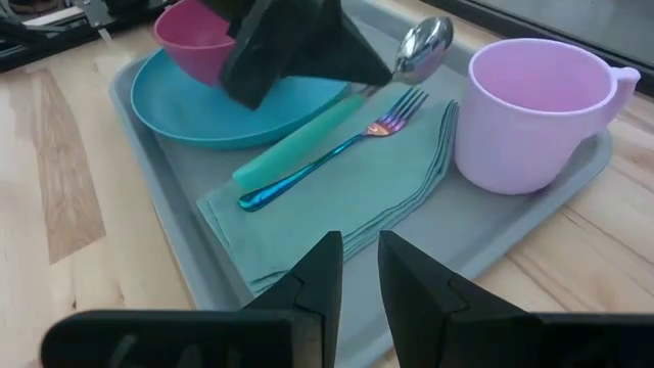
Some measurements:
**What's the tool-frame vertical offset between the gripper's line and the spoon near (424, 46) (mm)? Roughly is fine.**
Up 66 mm.

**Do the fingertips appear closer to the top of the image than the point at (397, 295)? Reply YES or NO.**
YES.

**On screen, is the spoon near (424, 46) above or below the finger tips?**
Above.

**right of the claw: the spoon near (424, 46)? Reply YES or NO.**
YES.

